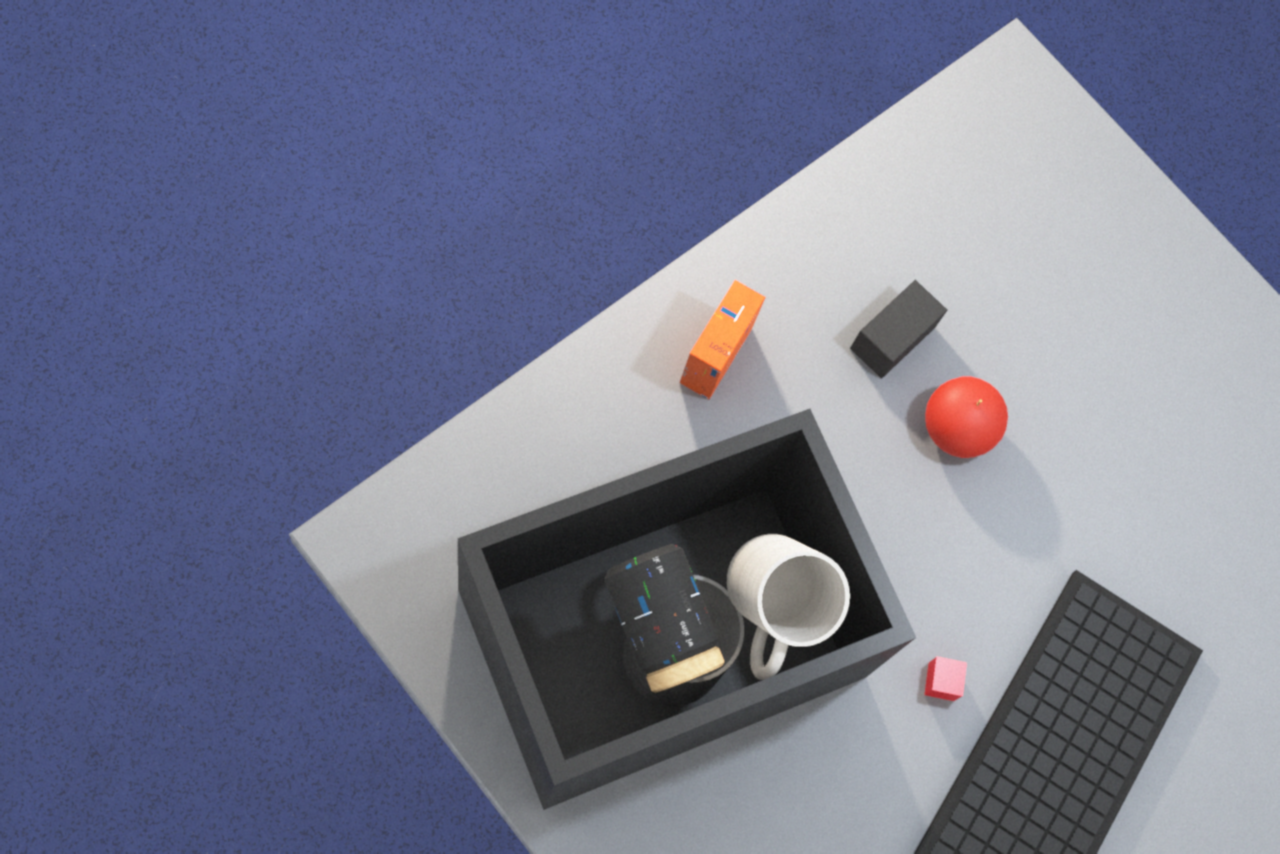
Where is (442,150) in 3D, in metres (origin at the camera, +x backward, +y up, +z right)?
(-2.280, 0.377, -0.270)

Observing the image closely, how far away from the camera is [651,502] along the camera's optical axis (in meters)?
1.358

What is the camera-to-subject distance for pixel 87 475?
2.085 metres

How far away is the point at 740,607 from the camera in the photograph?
1307 mm

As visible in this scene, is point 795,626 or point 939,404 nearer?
point 795,626

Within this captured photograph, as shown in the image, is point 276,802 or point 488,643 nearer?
point 488,643

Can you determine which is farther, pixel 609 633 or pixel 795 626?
pixel 609 633

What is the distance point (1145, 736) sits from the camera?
1.436m

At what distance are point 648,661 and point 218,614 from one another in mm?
944

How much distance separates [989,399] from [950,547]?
137 millimetres

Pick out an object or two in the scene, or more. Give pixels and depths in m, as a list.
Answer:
- box [722,339]: 1.454 m
- mug [788,596]: 1.337 m

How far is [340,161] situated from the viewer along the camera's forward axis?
7.412ft

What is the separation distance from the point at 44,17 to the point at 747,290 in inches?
51.04

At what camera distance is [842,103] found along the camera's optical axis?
2.367 metres

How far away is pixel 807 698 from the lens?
55.20 inches

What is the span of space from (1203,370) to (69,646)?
4.379 feet

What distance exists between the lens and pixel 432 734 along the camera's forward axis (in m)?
2.025

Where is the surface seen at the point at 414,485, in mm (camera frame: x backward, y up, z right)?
(-1460, -51, -197)
